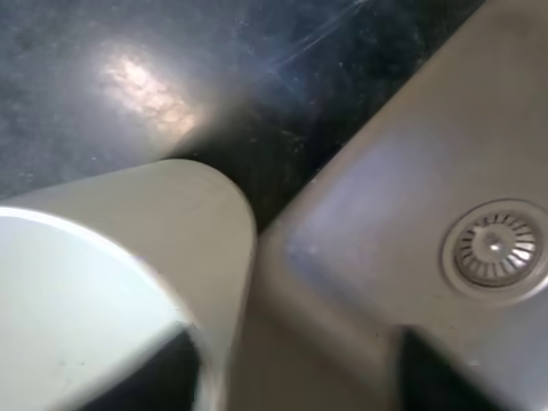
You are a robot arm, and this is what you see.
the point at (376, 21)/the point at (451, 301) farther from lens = point at (451, 301)
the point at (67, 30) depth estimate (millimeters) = 143
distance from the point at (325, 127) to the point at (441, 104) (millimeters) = 43
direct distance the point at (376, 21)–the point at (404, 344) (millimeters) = 105
